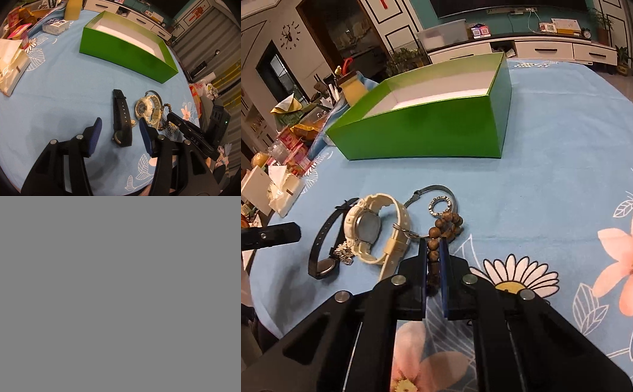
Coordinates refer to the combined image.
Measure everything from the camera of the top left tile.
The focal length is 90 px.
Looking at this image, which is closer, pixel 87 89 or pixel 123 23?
pixel 87 89

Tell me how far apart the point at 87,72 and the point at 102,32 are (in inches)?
3.57

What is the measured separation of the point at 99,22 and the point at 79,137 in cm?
35.4

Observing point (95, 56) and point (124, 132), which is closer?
point (124, 132)

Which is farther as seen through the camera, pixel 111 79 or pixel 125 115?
pixel 111 79

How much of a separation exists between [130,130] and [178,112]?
23.0cm

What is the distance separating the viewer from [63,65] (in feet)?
0.536

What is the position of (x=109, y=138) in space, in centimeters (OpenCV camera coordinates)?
(-2.0, 7.5, 15.0)

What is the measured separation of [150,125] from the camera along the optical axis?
20.0 cm

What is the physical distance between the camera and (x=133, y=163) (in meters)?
0.145

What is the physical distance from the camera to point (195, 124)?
1.043 ft

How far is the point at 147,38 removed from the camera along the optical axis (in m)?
0.331

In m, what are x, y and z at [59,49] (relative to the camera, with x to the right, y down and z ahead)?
(-0.150, -0.113, 0.172)

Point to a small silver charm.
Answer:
(133, 123)

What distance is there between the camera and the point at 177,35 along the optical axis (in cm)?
184.8

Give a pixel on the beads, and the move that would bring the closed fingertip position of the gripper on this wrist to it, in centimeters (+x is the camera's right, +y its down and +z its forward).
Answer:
(167, 105), offset (12.1, -0.8, 8.6)

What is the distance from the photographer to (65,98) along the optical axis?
14.4 centimetres

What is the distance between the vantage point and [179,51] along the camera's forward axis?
6.747 ft

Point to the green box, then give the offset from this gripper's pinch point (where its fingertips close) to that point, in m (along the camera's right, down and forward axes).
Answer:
(126, 51), offset (0.014, -0.134, 0.061)

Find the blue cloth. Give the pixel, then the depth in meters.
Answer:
[60,84], 0.148 meters

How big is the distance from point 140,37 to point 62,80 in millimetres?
343
